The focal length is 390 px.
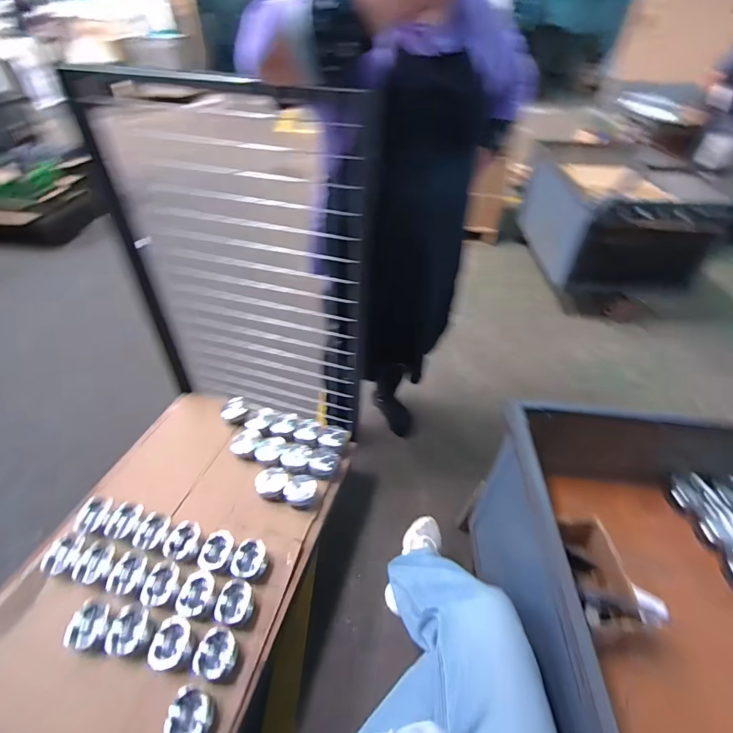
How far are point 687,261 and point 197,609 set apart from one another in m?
2.366

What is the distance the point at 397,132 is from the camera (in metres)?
0.904

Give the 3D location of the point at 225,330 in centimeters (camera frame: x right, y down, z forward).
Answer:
(-47.0, -12.1, 129.9)

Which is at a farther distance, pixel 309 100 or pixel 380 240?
pixel 380 240

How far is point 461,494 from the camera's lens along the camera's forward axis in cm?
140.6

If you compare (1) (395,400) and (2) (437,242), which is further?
(1) (395,400)

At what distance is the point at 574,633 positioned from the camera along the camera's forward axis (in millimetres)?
520

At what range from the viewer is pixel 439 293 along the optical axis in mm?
1176

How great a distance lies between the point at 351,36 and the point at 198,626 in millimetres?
1209

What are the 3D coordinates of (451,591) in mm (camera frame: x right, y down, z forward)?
(143, 379, 658)

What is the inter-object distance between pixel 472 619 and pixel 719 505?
664 millimetres

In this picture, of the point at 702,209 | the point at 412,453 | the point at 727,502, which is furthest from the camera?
the point at 702,209

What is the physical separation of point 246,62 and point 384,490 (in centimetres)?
127.2

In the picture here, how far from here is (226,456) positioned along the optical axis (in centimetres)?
125.7

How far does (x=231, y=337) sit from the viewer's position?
1.319 meters

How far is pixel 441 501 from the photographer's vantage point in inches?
55.24

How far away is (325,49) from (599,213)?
1588mm

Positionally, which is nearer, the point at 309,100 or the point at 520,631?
the point at 520,631

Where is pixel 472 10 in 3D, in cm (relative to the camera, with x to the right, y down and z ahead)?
(22.5, -75.9, 83.2)

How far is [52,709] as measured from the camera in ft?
2.485

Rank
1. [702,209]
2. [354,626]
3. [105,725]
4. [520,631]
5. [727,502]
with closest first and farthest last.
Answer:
[520,631] < [105,725] < [727,502] < [354,626] < [702,209]

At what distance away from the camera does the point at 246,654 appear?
85.4cm

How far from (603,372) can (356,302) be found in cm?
131.9
